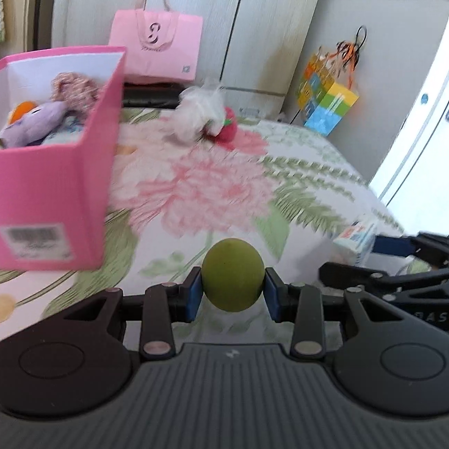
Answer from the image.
With respect to the green ball at (232, 268), the pink storage box at (31, 208) is positioned to the left in the frame.
The photo shows the orange ball at (25, 106), relative to the green ball at (232, 268), on the left.
The orange ball at (25, 106) is the target; the vertical direction the pink storage box at (31, 208) needs to travel in the image is up.
the orange ball at (25, 106) is the destination; in depth from the camera, the green ball at (232, 268) goes farther
toward the orange ball at (25, 106), the camera-relative depth direction for the pink storage box at (31, 208): farther
